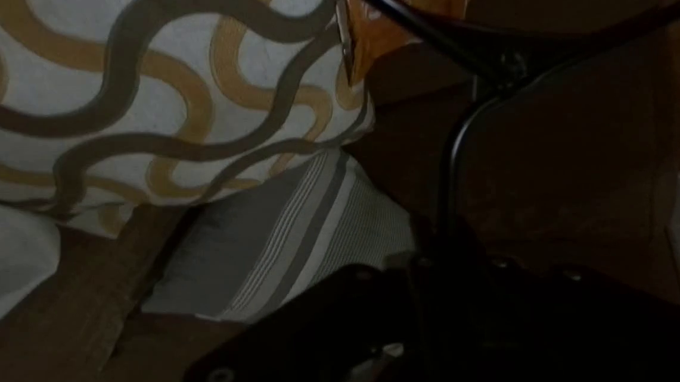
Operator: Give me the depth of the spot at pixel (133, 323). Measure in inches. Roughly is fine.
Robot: 27
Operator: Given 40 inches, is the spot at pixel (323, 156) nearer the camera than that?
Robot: Yes.
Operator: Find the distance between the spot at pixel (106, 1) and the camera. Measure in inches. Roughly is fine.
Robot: 11
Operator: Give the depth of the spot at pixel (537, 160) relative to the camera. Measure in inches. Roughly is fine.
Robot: 25
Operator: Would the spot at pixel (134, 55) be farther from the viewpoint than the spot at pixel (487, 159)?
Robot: No.
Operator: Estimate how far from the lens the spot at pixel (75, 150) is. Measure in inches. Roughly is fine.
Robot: 14
